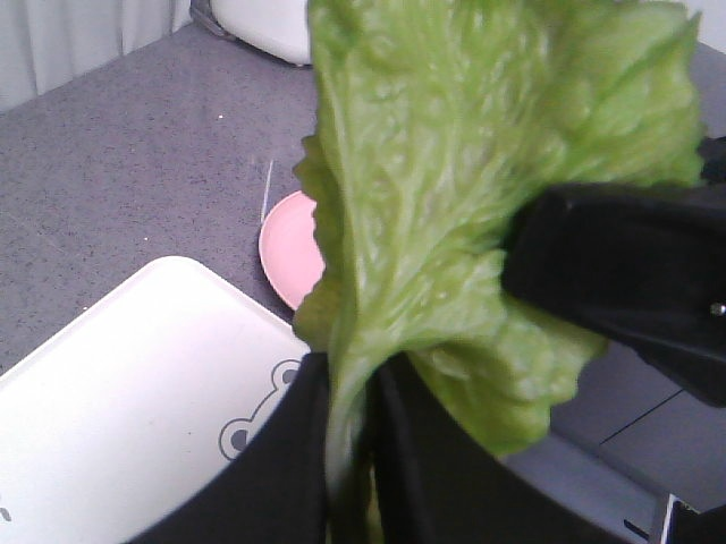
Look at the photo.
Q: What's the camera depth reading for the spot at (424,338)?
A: Its depth is about 4 inches.
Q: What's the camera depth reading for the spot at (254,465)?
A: Its depth is about 3 inches.
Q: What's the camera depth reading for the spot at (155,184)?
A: Its depth is about 24 inches.
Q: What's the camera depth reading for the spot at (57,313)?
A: Its depth is about 19 inches.
